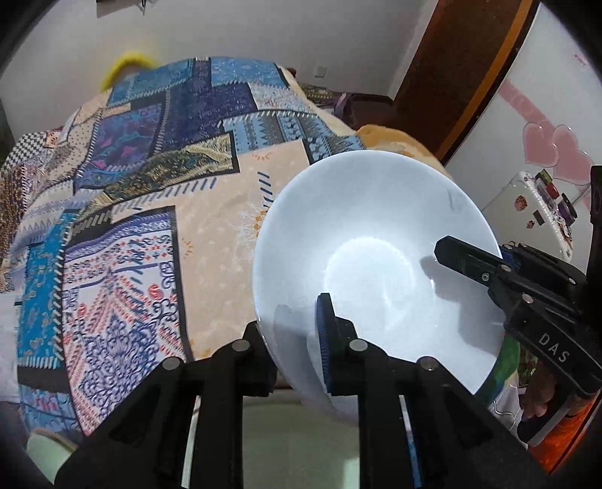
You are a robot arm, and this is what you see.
- Is the surface at (424, 130) nearer than 100 cm to the camera or not? Format: JSON
- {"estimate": false}
- The surface at (323, 338) is how far from the camera in centimeters? Format: JSON
- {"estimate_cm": 8.6}
- How far away from the viewer does the surface at (142, 313) sit in centimeters? Format: JSON
- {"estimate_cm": 16.1}
- Of the surface at (269, 148) and the surface at (345, 82), which sits deeper in the scene? Format: JSON
- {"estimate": "surface at (345, 82)"}
- Need depth of the surface at (320, 254) from the camera. Use centimeters. Format: JSON
- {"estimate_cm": 13.5}
